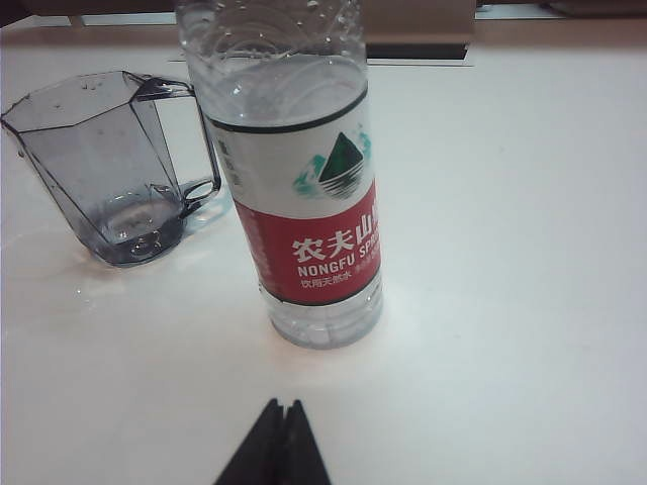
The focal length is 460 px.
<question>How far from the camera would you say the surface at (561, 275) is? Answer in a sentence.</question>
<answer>In this image, the depth of the surface at (561, 275) is roughly 257 millimeters.</answer>
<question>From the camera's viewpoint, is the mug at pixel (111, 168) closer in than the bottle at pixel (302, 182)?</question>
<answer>No.</answer>
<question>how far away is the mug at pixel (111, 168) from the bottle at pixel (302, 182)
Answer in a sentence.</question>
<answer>A straight line from the bottle at pixel (302, 182) to the mug at pixel (111, 168) would be 148 millimeters long.</answer>
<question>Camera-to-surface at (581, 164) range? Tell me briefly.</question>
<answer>The surface at (581, 164) is at a depth of 335 millimeters.</answer>
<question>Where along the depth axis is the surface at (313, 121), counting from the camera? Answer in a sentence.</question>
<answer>The estimated depth of the surface at (313, 121) from the camera is 154 millimeters.</answer>
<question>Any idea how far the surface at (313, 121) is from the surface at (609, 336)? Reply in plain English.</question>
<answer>Straight-line distance, the surface at (313, 121) to the surface at (609, 336): 180 millimeters.</answer>
